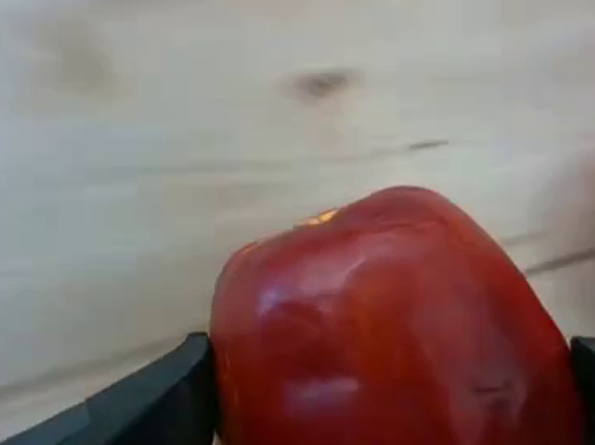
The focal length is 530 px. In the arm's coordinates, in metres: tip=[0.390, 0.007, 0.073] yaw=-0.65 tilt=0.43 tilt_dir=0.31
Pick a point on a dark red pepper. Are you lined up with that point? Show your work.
Dark red pepper: at (394, 377)
Spot straight below the gripper: (397, 359)
Gap right in the picture ≈ -0.009 m
Gap up in the picture ≈ 0.002 m
Picture right, in the arm's axes = (cos(yaw), sin(yaw)) = (cos(-0.65), sin(-0.65)) = (0.796, -0.605)
Picture up, in the arm's axes = (-sin(yaw), cos(yaw)) = (0.605, 0.796)
Move = gap right × picture right + gap up × picture up = -0.009 × (0.796, -0.605) + 0.002 × (0.605, 0.796) = (-0.006, 0.007) m
Target = tip + move = (0.390, 0.007) + (-0.006, 0.007) = (0.384, 0.014) m
Length of the move = √((-0.006)² + 0.007²) = 0.009 m
Lined up (within 0.02 m)? 0.009 < 0.02, so yes
